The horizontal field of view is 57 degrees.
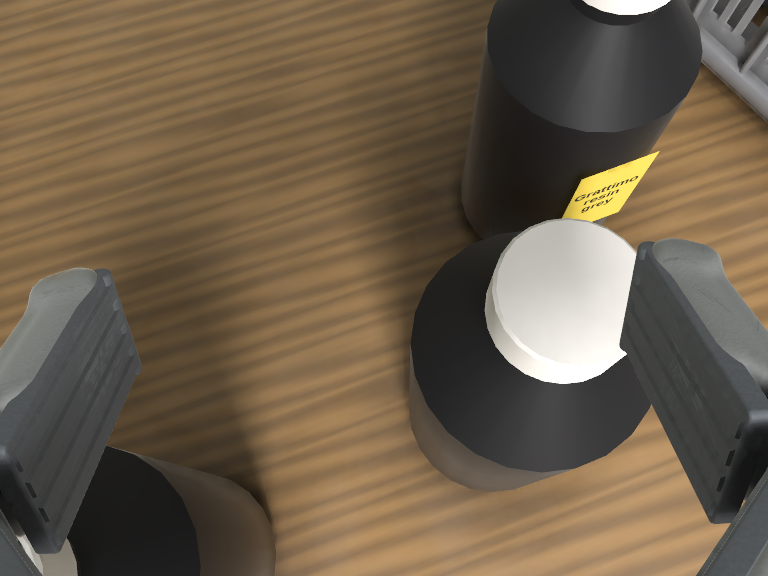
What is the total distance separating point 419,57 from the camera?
0.44 metres

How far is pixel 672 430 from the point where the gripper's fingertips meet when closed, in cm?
5.7

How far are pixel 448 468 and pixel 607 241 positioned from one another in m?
0.16

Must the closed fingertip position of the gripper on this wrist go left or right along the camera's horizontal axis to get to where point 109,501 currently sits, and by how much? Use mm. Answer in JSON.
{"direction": "left", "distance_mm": 80}

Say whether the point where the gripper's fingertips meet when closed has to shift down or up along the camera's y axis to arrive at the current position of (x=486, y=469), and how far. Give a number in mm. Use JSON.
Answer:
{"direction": "down", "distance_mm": 62}

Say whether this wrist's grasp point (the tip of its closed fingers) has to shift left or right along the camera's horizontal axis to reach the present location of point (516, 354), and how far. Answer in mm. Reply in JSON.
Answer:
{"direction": "right", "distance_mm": 37}

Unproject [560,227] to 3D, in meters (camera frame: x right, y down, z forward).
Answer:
(0.047, -0.016, 0.189)

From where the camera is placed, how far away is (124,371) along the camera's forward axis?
0.440 ft

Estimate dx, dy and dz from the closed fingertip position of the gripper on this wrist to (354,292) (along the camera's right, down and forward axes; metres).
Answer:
(-0.015, -0.001, 0.257)

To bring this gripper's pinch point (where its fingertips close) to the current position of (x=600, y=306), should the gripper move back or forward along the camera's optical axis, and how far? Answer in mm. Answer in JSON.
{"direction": "forward", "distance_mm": 45}

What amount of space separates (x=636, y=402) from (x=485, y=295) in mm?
60

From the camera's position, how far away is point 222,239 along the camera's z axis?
406mm

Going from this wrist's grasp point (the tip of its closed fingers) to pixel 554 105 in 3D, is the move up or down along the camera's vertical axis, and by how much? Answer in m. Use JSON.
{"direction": "up", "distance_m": 0.071}

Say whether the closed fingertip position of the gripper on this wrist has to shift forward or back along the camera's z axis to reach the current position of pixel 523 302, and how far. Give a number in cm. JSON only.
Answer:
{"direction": "forward", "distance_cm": 4.6}

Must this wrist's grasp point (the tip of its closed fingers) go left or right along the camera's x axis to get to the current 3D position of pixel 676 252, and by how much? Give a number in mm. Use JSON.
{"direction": "right", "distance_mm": 52}

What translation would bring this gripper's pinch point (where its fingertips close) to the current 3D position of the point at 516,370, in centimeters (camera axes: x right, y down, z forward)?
(4.0, 2.1, 7.0)

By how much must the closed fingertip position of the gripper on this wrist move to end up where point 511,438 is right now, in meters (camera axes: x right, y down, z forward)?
(0.041, 0.044, 0.083)

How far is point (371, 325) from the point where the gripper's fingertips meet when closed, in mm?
252

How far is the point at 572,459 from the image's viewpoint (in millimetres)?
222

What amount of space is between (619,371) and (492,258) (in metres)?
0.05
